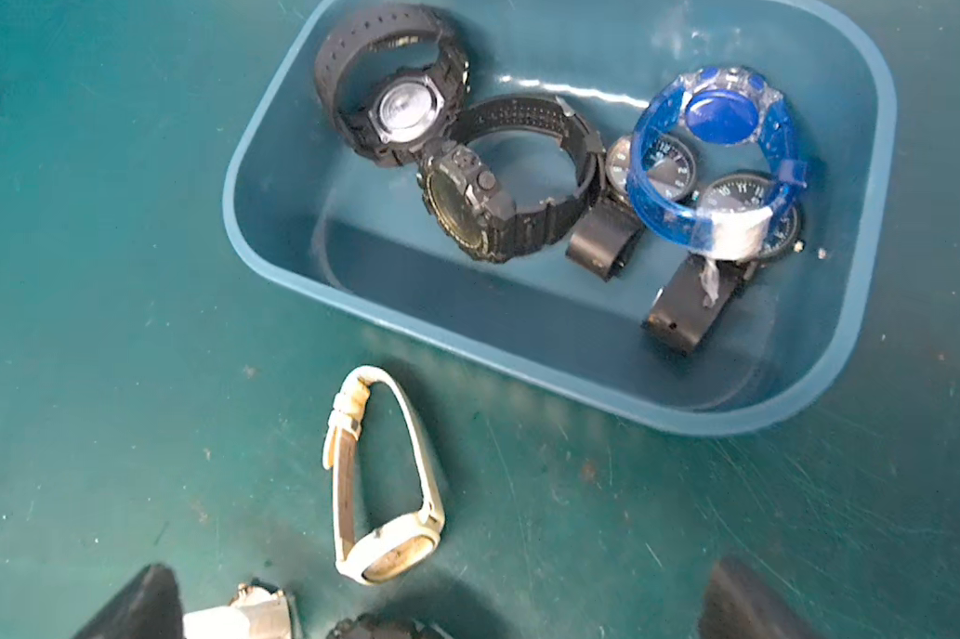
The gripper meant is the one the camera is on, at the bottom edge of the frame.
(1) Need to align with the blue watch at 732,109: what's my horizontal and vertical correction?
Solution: right: 13.0 centimetres, up: 2.3 centimetres
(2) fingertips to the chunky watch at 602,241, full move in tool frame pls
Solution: right: 7.5 centimetres, down: 2.4 centimetres, forward: 18.1 centimetres
